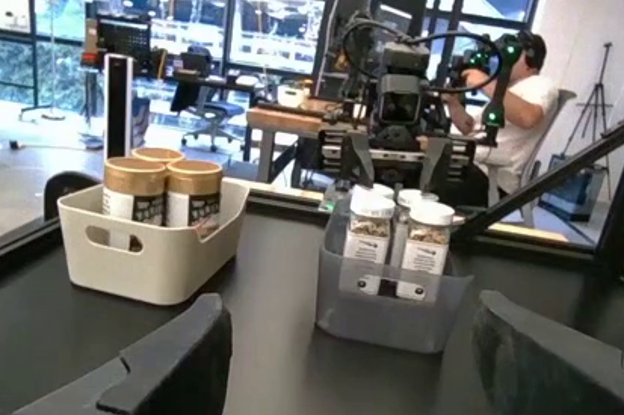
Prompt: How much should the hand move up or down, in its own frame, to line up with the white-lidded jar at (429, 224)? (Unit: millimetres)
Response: Down by 97 millimetres.

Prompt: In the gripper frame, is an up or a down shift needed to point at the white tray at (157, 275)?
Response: Down.

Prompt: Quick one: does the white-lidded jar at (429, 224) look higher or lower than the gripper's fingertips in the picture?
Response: Higher.

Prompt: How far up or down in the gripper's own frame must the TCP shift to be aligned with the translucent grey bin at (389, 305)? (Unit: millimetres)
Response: Down by 154 millimetres.

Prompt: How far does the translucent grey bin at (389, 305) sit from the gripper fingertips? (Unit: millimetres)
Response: 336 millimetres.

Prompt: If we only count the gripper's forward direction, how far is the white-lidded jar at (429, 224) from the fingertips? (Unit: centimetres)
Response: 35.0 centimetres.

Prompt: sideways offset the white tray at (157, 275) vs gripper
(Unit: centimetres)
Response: Left by 14.8 centimetres.

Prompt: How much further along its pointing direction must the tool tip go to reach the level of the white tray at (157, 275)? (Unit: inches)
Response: 12.4 inches.

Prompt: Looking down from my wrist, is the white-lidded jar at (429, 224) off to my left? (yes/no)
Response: No.

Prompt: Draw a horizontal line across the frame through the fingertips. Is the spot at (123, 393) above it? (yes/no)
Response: No.

